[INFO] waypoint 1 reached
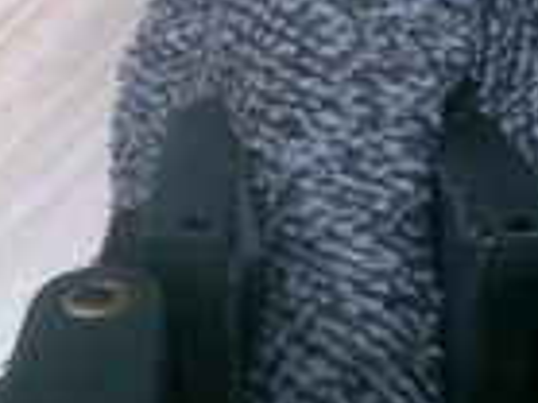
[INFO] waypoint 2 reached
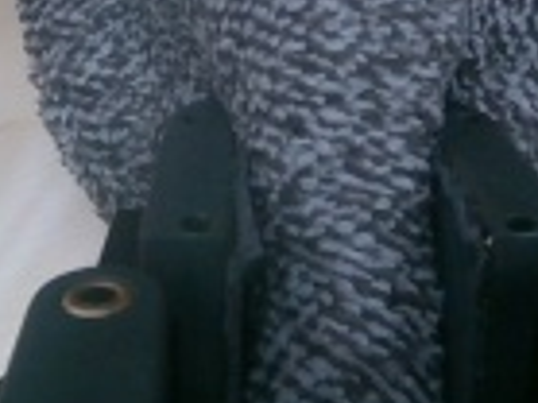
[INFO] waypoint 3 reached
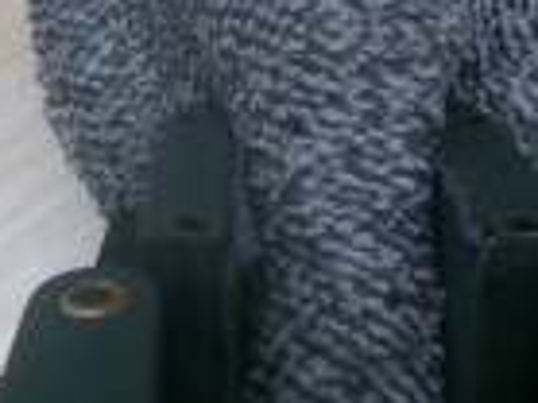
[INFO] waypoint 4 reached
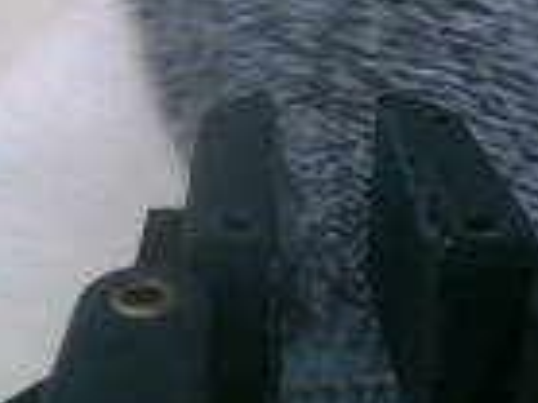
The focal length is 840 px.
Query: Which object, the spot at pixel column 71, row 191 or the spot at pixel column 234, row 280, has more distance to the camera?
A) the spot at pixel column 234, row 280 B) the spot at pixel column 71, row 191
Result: B
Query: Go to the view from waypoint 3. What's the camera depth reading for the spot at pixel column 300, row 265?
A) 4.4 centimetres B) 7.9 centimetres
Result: B
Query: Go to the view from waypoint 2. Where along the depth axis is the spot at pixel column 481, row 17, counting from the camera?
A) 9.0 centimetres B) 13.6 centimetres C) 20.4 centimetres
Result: A
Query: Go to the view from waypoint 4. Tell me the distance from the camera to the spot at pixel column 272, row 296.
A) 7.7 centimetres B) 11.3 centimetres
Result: A
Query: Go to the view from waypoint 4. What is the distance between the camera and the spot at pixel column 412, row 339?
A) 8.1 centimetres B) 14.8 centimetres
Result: A
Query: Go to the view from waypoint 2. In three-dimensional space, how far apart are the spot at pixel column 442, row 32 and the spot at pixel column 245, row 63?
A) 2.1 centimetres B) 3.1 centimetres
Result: A
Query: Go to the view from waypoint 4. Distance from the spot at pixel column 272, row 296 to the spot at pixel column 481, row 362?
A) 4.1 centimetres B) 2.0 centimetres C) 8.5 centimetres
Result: B
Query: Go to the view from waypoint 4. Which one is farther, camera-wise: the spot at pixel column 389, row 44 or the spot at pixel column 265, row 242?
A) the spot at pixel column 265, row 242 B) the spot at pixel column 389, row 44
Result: B
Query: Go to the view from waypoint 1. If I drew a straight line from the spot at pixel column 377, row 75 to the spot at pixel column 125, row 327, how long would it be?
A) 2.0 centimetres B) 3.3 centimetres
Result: B
